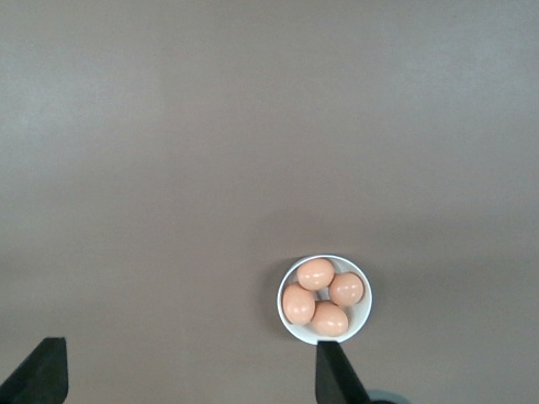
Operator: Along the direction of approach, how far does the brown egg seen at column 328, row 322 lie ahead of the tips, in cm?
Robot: ~34.3 cm
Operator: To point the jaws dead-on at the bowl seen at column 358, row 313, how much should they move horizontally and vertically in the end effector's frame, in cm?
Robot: 18.8 cm right and 13.6 cm down
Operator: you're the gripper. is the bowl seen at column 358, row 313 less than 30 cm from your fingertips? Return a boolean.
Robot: False
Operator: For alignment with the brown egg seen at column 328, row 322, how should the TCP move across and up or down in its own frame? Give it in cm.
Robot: 14.4 cm right and 13.8 cm down
